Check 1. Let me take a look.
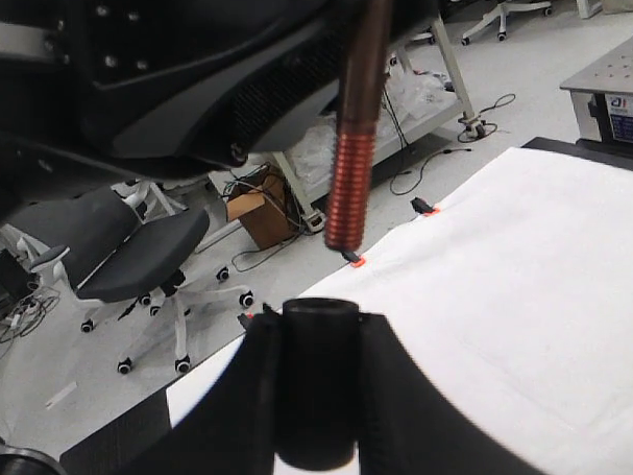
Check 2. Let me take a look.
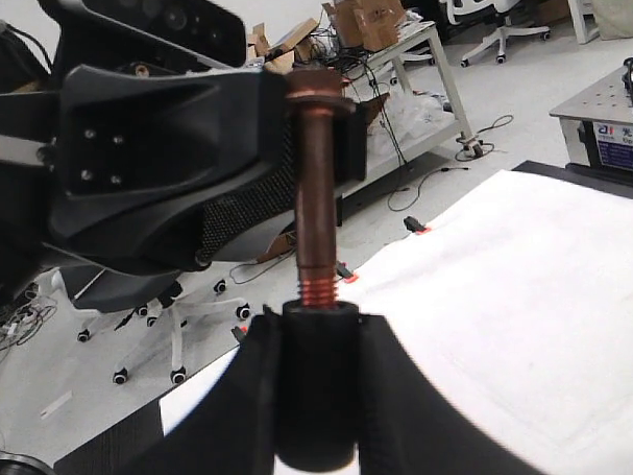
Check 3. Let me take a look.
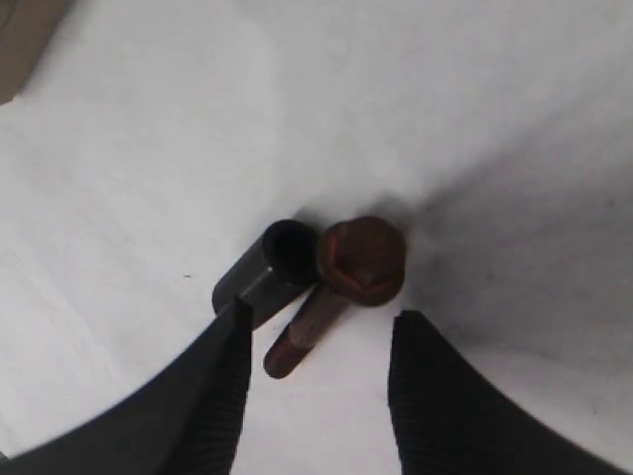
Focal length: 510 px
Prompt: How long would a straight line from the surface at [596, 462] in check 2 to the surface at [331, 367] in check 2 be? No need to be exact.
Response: 0.4 meters.

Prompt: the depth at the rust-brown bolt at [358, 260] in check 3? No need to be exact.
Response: 0.1 meters.

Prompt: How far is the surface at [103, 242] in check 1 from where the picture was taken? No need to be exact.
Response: 2.3 meters.

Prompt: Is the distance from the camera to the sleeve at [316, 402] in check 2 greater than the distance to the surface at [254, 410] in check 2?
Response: Yes.

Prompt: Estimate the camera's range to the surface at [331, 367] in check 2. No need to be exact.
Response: 0.1 meters.

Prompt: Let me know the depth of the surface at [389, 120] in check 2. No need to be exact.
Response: 2.6 meters.

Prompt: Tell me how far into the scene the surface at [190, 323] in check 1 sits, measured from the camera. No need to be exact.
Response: 2.3 meters.

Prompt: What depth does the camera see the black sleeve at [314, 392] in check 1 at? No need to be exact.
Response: 0.1 meters.

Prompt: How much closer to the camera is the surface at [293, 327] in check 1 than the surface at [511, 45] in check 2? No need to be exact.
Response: 3.6 meters.

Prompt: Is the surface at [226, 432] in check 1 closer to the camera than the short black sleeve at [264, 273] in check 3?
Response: Yes.

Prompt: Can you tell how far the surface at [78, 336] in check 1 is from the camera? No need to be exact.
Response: 2.8 meters.

